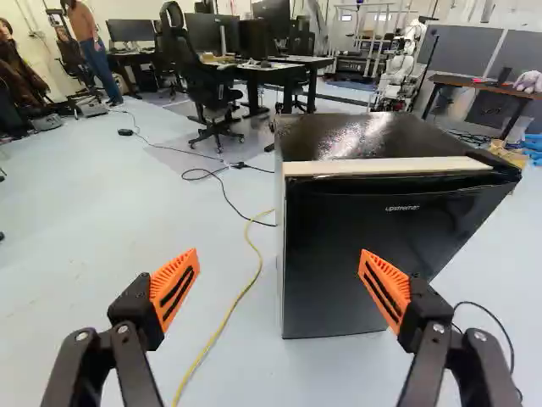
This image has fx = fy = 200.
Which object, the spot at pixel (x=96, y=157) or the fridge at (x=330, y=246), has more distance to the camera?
The spot at pixel (x=96, y=157).
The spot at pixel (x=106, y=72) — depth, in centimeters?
351.6 cm.
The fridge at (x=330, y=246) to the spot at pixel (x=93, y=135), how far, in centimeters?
371.5 cm.
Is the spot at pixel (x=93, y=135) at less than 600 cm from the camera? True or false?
True.
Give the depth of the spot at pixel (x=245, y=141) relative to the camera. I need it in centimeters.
241.9 cm.
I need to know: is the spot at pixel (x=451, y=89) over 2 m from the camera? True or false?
True.
